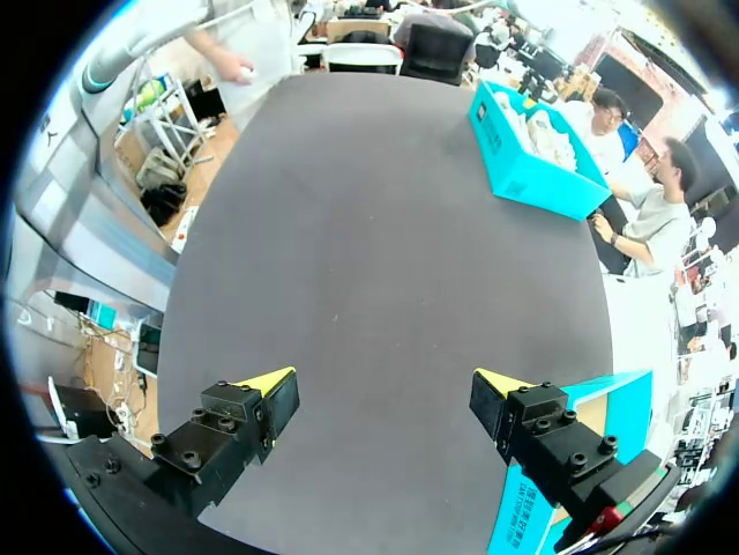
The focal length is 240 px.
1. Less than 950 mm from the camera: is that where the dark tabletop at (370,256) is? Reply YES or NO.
YES
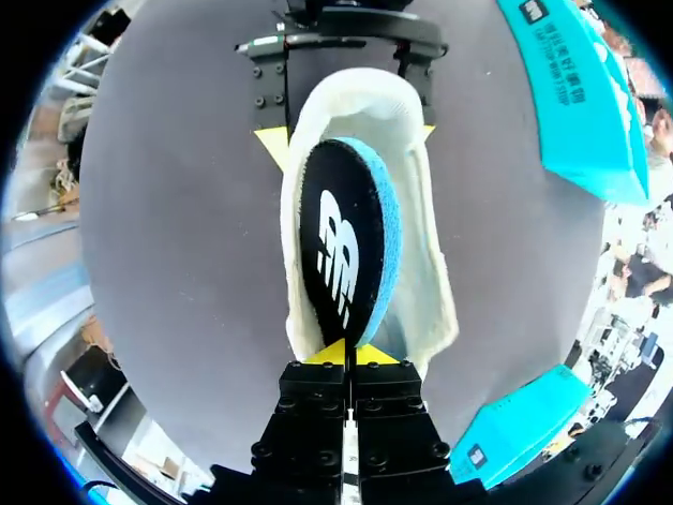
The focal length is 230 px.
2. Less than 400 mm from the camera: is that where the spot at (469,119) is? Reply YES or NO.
YES
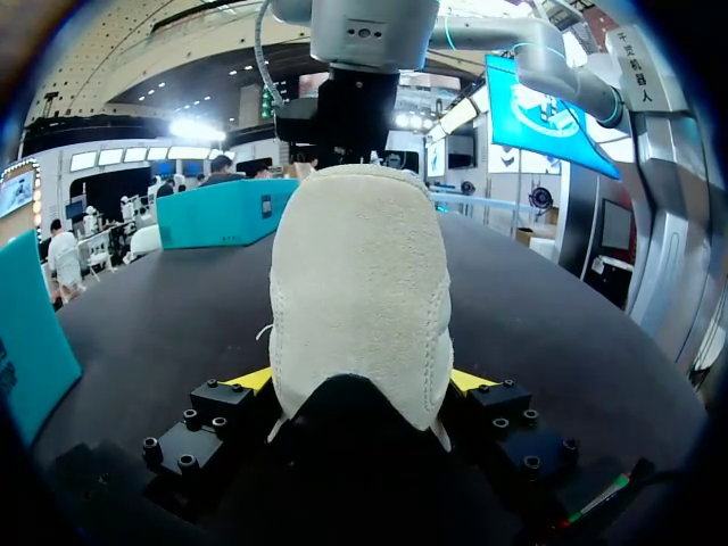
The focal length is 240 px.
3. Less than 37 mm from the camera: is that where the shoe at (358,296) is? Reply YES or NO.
NO
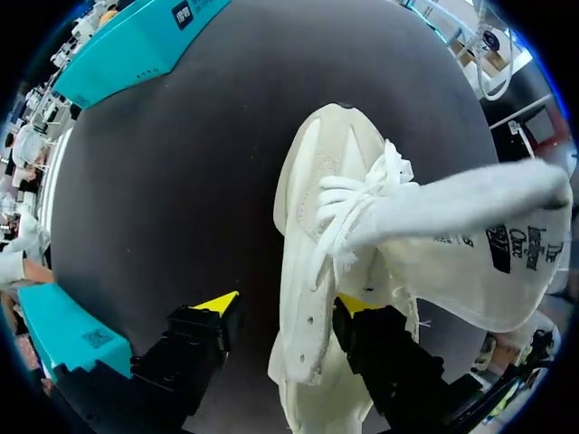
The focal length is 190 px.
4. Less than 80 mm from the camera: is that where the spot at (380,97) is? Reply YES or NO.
NO
